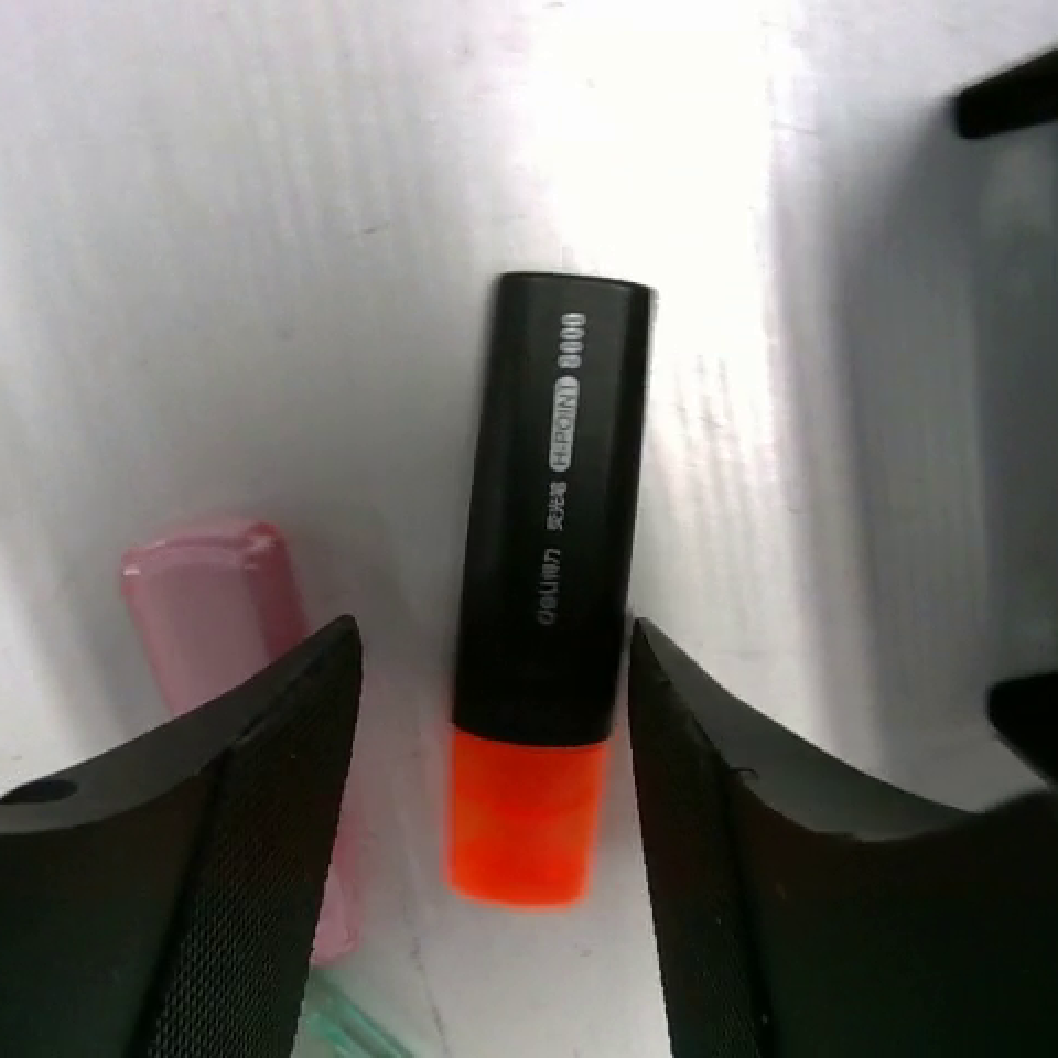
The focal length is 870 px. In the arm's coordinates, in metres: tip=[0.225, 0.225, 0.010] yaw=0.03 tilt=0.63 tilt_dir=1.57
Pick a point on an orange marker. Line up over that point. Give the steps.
Orange marker: at (545, 596)
Where the gripper would land: (490, 638)
Error right in the image ≈ 0.008 m
Error up in the image ≈ 0.012 m
Image right, in the arm's axes = (cos(yaw), sin(yaw)) = (cos(0.03), sin(0.03)) = (1.000, 0.030)
Image up, in the arm's axes = (-sin(yaw), cos(yaw)) = (-0.030, 1.000)
Move = error right × image right + error up × image up = 0.008 × (1.000, 0.030) + 0.012 × (-0.030, 1.000) = (0.008, 0.012) m
Target = tip + move = (0.225, 0.225) + (0.008, 0.012) = (0.233, 0.237) m
Distance to move = √(0.008² + 0.012²) = 0.014 m
Lined up before moving (within 0.02 m)? 0.014 < 0.02, so yes
